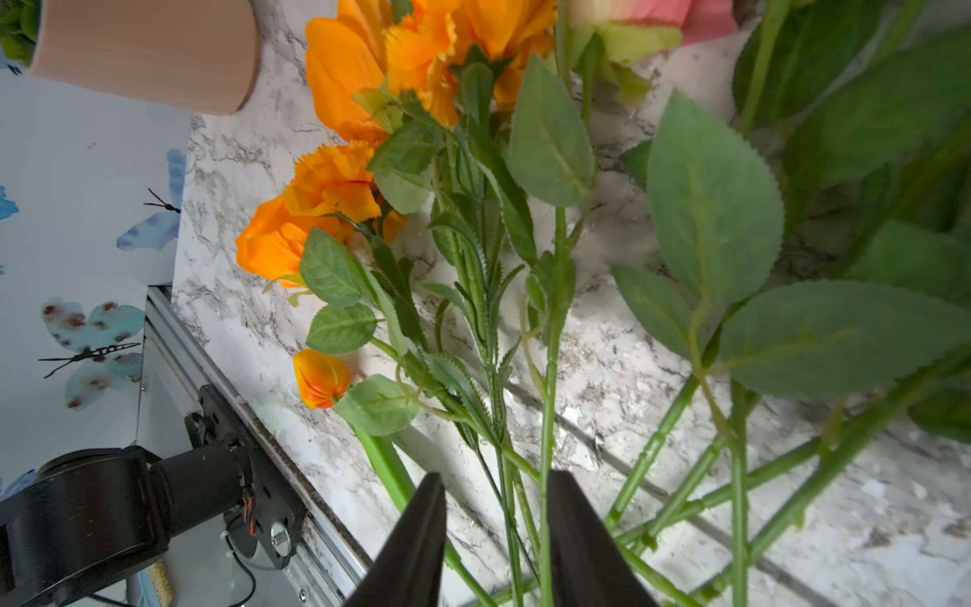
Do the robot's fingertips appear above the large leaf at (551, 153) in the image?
No
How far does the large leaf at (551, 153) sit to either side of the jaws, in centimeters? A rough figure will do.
Right: 2 cm
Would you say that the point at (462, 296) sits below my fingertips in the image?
No
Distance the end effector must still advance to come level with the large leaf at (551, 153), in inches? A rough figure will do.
3 in
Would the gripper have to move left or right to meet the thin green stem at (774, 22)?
Right
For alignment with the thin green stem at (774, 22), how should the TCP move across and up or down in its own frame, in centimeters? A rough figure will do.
Right: 9 cm, then up: 11 cm
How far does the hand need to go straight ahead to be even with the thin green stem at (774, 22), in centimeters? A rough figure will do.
8 cm
